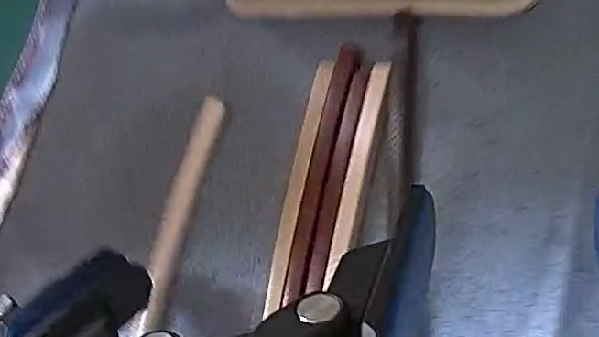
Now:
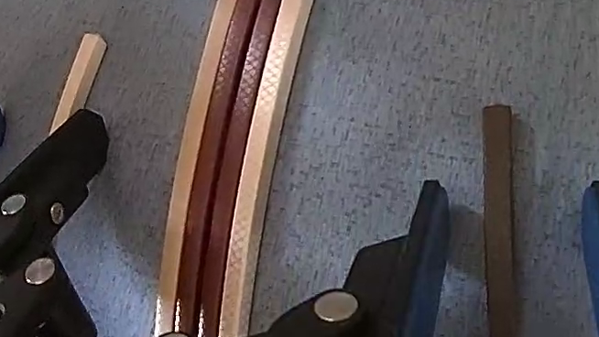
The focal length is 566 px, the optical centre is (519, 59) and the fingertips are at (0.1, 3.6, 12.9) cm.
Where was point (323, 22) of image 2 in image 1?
[404, 95]
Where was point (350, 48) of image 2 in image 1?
[425, 117]
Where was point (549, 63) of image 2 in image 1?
[587, 130]
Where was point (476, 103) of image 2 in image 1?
[526, 163]
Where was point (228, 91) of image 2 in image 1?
[326, 149]
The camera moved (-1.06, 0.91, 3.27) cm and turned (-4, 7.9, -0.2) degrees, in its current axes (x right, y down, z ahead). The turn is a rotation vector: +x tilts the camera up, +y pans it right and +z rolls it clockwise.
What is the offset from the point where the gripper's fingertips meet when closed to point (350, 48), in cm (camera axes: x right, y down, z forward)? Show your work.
Match in image 1: (425, 117)
Lens distortion: small
Without the rotation = (425, 117) rotated by (4, -7.9, 0.2) degrees = (343, 78)
Disparity in y = 78 - 48 = 30 px
Pixels from centre = 78 - 59 = 19 px
Depth = (focal length * move down - pixels from centre * move ahead) / disparity = (566 * 0.91 - 19 * 3.27) / 30 = (515.06 - 62.13) / 30 = 452.93 / 30 = 15.1 cm
Right of the camera ~ -4.7 cm
Down from the camera ~ -0.3 cm
Offset = (right, down, depth) - fingertips = (-4.7, -0.3, 15.1) - (0.1, 3.6, 12.9) = (-4.8, -3.9, 2.2) cm
Between the fingers? no
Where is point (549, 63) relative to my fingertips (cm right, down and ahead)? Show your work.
Match in image 1: (587, 130)
Lens distortion: small
Without the rotation = (587, 130) rotated by (4, -7.9, 0.2) degrees = (508, 90)
Disparity in x = 508 - 549 = -41 px
Pixels from centre = 508 - 519 = -11 px
Depth = (focal length * move right - pixels from centre * move ahead) / disparity = (566 * (-1.06) - (-11) * 3.27) / (-41) = (-599.96 - (-35.97)) / (-41) = -563.99 / (-41) = 13.8 cm
Right of the camera = (x - centre x) * depth / focal length = (549 - 519) * 13.8 / 566 = 0.7 cm
Down from the camera = (y - centre y) * depth / focal length = (63 - 59) * 13.8 / 566 = 0.1 cm
Offset = (right, down, depth) - fingertips = (0.7, 0.1, 13.8) - (0.1, 3.6, 12.9) = (0.6, -3.5, 0.9) cm
Between the fingers? no
